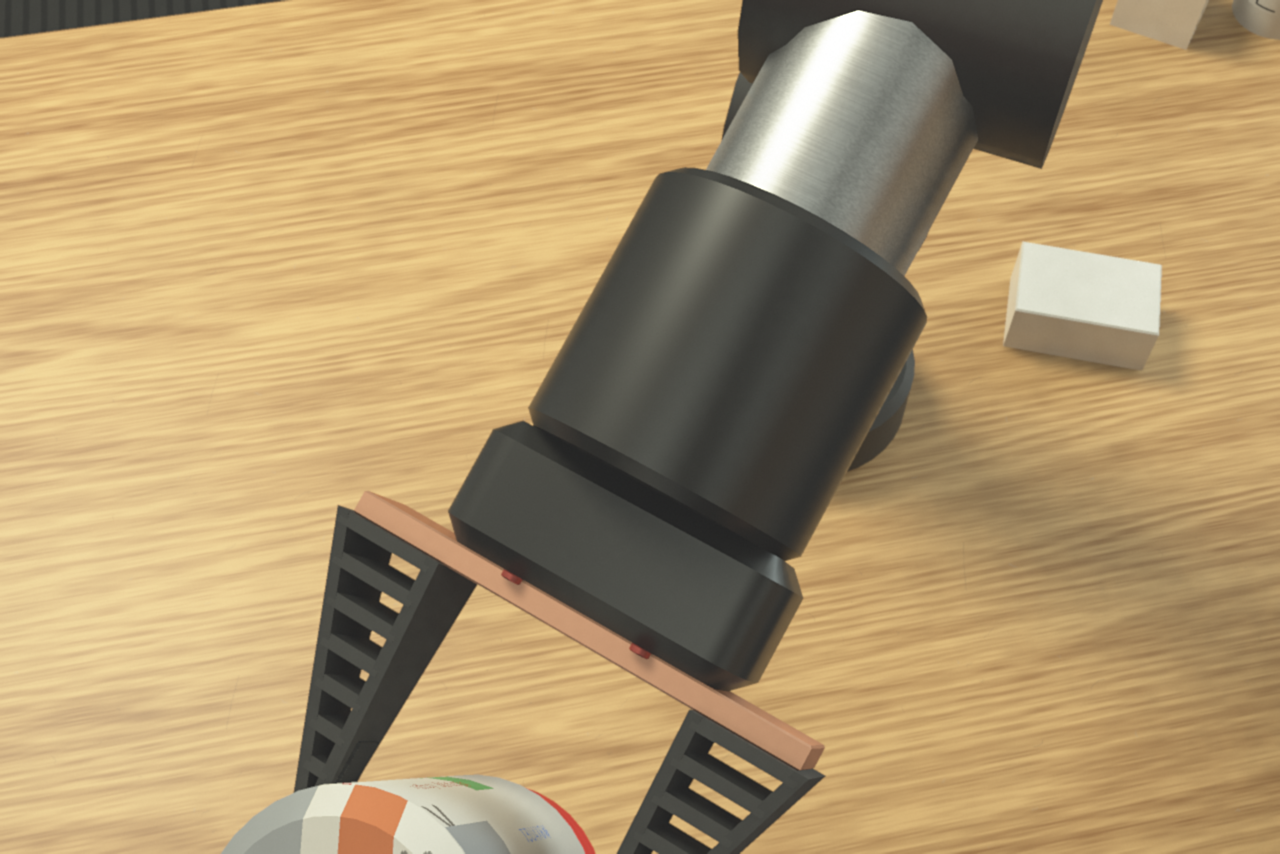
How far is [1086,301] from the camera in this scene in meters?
0.680

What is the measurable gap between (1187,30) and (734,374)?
58.9 cm

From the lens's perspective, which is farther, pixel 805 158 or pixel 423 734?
pixel 423 734

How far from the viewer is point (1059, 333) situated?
2.244 feet

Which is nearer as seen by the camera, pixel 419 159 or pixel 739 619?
pixel 739 619

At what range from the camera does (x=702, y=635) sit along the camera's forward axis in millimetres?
324

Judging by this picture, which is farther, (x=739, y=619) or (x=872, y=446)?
(x=872, y=446)

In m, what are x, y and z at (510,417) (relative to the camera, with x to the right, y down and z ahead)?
(-0.058, -0.004, 0.677)

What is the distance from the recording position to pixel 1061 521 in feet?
2.129

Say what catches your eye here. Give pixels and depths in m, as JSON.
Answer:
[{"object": "box", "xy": [1083, 306], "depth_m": 0.678}]

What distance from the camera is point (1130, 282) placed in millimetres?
686

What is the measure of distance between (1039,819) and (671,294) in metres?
0.342

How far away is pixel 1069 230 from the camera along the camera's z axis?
0.740 meters

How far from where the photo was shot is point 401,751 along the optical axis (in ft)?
1.935

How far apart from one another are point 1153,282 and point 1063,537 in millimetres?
130

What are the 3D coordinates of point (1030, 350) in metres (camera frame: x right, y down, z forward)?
(0.179, -0.035, 0.698)

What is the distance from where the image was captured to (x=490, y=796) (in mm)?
345

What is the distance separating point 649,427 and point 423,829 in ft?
0.302
